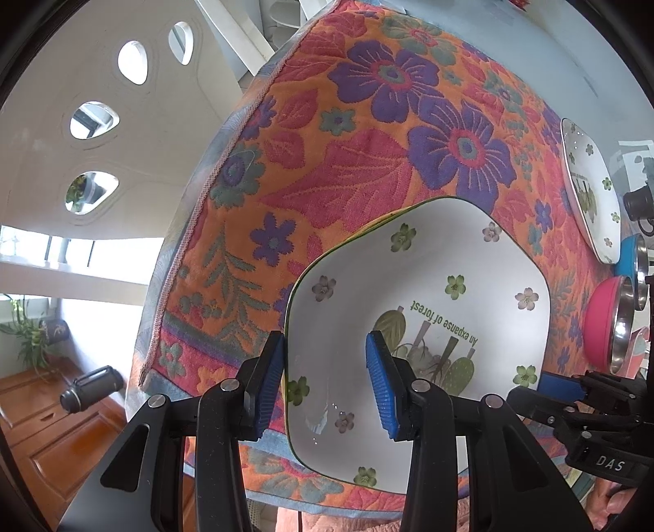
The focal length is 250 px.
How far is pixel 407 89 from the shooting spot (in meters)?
0.166

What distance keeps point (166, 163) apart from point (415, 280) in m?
0.249

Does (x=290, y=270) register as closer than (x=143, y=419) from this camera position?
No

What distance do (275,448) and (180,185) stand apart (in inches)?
10.43

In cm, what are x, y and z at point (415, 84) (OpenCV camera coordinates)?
(8.2, -16.9, 16.7)

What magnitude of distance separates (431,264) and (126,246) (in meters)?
0.260

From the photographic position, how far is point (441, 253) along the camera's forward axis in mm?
139

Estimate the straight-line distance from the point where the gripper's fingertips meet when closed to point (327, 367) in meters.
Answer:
0.017

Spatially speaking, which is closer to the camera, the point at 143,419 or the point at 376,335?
the point at 143,419

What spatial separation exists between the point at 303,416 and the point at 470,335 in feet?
0.390

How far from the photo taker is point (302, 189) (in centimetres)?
15.8

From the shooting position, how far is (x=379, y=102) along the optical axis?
0.163m

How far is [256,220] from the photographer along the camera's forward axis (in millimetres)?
155

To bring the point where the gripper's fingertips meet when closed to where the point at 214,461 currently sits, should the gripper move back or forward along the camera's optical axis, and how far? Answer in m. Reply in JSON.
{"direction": "back", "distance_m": 0.087}

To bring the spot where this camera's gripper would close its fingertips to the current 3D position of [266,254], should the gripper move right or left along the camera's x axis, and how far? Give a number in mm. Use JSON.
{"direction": "left", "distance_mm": 36}

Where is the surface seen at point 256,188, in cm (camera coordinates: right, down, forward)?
(-4.4, -5.6, 15.5)

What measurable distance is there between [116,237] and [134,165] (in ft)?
0.228

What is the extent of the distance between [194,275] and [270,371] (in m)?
0.097

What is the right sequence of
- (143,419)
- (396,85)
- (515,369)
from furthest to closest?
1. (396,85)
2. (515,369)
3. (143,419)

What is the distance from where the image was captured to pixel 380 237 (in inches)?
5.02

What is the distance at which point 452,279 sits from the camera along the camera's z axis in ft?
0.474

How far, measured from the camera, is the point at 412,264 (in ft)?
0.456

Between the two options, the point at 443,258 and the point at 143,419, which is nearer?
the point at 143,419

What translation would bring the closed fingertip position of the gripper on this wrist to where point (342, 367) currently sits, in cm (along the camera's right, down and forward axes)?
(1.1, 1.8, 0.4)

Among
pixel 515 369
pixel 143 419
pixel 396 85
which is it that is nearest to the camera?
pixel 143 419

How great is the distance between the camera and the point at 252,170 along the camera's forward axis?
0.155 meters

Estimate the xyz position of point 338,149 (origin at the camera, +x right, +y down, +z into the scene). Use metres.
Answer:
(0.010, -0.086, 0.160)
